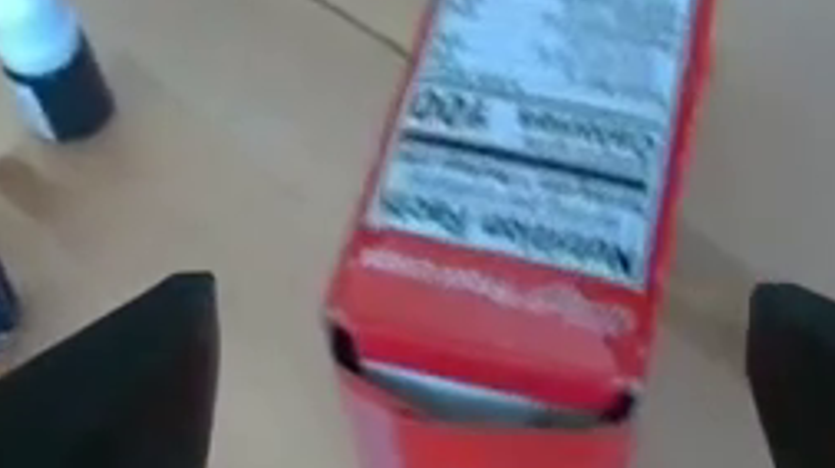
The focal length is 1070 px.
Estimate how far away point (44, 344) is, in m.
0.215
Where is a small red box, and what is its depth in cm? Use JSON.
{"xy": [529, 126], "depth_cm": 14.7}
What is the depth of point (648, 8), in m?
0.159
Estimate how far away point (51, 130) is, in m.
0.240
